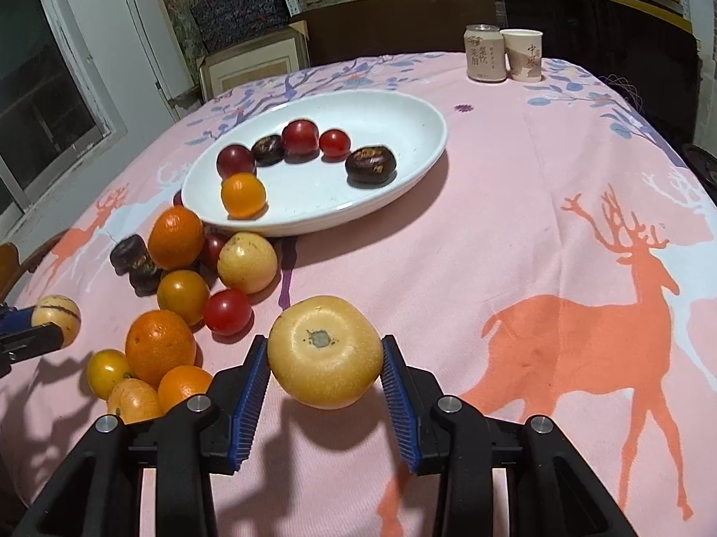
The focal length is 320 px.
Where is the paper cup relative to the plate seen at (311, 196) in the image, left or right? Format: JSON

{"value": "right"}

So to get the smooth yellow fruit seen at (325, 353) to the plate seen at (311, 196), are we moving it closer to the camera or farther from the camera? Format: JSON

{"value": "farther"}

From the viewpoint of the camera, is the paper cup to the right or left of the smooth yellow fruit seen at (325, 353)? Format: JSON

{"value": "right"}

